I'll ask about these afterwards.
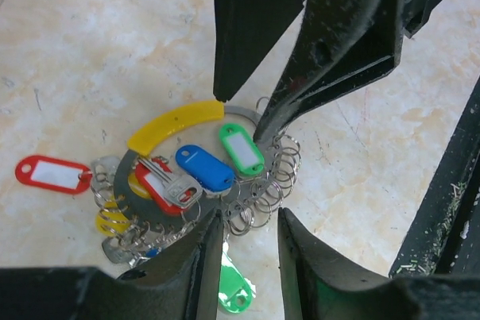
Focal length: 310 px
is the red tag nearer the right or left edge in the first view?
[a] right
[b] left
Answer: b
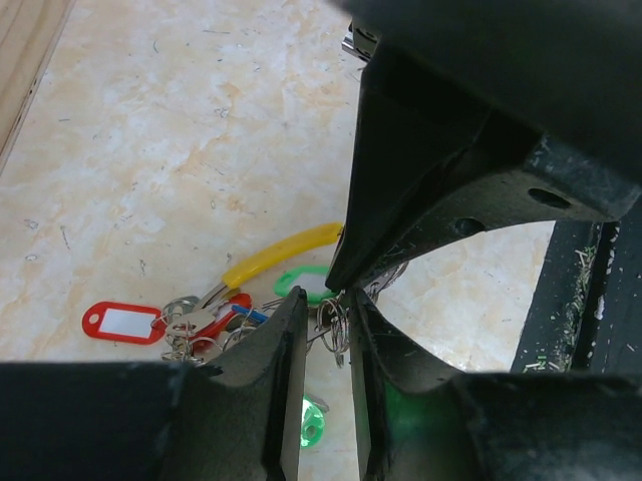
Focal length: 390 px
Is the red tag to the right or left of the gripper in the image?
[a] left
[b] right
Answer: a
